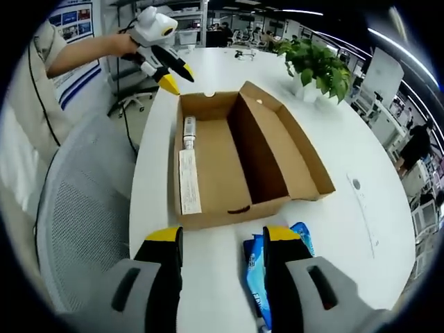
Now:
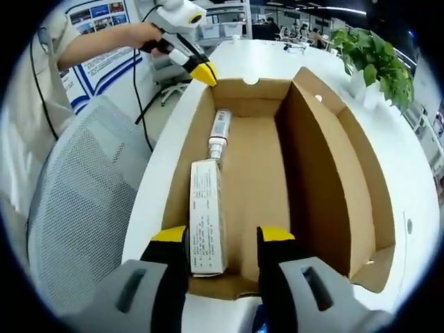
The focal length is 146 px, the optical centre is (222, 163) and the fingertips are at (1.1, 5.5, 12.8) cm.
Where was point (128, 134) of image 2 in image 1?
[116, 141]
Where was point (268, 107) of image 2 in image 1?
[222, 111]
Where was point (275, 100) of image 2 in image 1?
[227, 106]
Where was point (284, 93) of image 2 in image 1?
[233, 100]
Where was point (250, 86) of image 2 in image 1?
[208, 98]
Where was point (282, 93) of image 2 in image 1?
[231, 101]
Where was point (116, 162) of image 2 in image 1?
[108, 166]
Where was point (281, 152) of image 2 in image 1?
[234, 142]
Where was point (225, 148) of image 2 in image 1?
[195, 142]
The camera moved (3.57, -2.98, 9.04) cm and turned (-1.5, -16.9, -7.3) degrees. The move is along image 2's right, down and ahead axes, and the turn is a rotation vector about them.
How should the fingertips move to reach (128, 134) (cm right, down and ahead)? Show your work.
In image 1: (116, 141)
Lens distortion: too large to triangulate
Depth by eye ~ 23.7 cm
Right of the camera ~ -18.1 cm
Down from the camera ~ -5.6 cm
From the fingertips = (right, down, depth) - fingertips = (-18.1, -5.6, 23.7) - (1.1, 5.5, 12.8) = (-19.2, -11.1, 10.9) cm
Would the fingertips close on that exact spot? no
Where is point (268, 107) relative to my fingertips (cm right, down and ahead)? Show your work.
In image 1: (222, 111)
Lens distortion: small
Corrected for the turn = (222, 111) rotated by (1.5, 16.9, 7.3) degrees = (274, 107)
Shift in x = 274 - 268 = 6 px, too small to triangulate
Depth by eye ~ 26.2 cm
Right of the camera ~ 9.1 cm
Down from the camera ~ -11.1 cm
From the fingertips = (right, down, depth) - fingertips = (9.1, -11.1, 26.2) - (1.1, 5.5, 12.8) = (8.0, -16.6, 13.4) cm
Would the fingertips close on that exact spot? no
